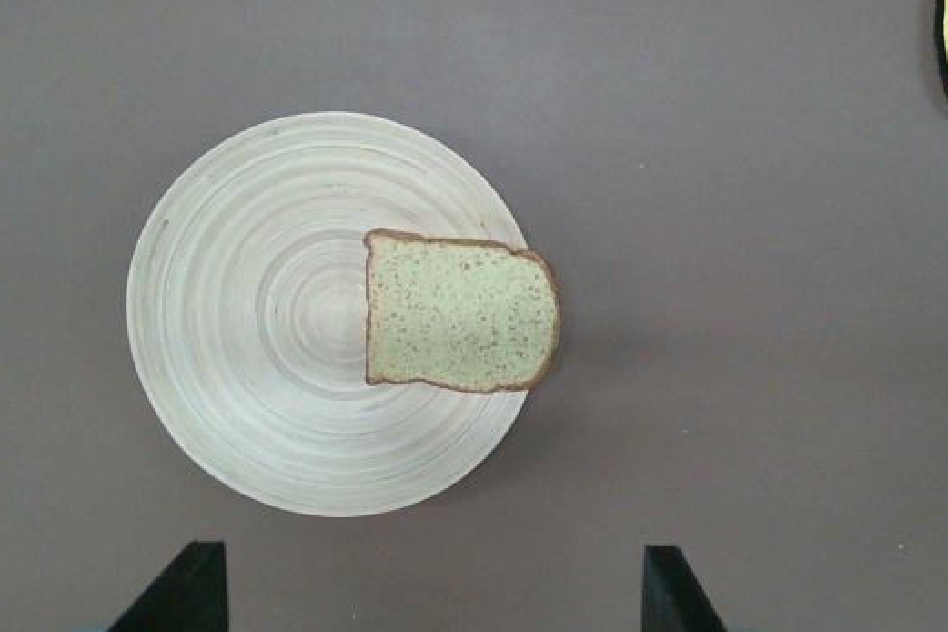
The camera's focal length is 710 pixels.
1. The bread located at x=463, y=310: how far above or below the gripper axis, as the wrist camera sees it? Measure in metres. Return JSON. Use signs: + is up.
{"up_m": 0.019}
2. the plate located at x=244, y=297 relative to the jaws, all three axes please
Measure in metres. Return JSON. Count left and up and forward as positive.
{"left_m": 0.170, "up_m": 0.025, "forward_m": 0.373}
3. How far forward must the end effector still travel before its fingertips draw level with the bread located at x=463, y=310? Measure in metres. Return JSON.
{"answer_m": 0.343}
